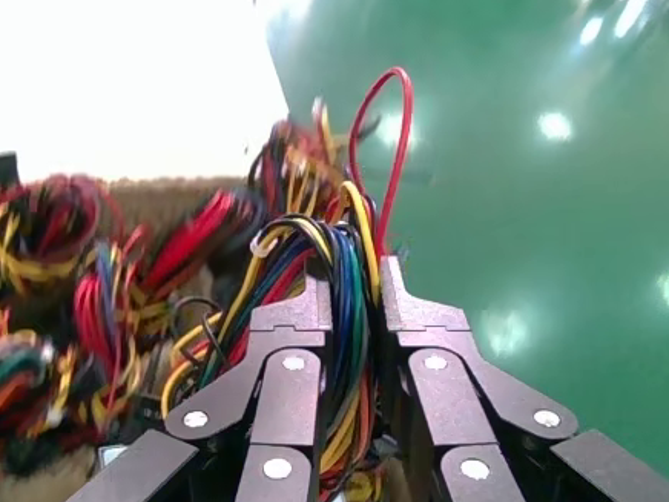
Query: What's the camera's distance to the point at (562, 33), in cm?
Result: approximately 284.1cm
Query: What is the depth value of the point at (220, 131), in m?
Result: approximately 0.800m
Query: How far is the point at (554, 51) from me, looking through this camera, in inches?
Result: approximately 106.6in
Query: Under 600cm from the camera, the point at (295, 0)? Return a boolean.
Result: true
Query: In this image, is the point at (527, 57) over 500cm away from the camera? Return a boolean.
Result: false
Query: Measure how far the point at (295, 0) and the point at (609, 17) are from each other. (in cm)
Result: approximately 160.7cm
